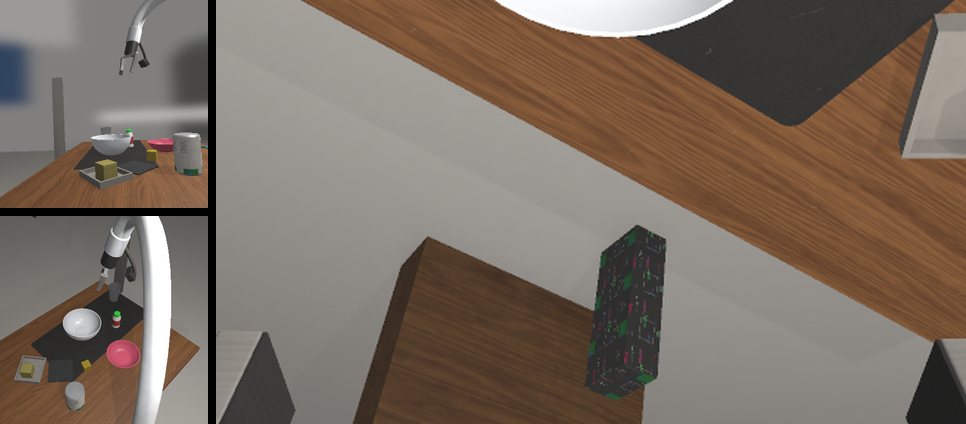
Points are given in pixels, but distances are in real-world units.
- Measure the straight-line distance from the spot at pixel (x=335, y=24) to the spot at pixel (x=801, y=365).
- 1.73 m
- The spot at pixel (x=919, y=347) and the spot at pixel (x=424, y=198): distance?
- 1.52 m
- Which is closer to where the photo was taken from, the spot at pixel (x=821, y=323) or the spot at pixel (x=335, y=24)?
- the spot at pixel (x=335, y=24)
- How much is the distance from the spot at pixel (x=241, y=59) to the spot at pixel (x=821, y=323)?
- 1.69 m
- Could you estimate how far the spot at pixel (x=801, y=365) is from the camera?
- 2.54 m
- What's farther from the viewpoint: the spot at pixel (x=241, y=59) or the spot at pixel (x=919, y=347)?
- the spot at pixel (x=919, y=347)
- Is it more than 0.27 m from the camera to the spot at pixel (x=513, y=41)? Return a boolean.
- true
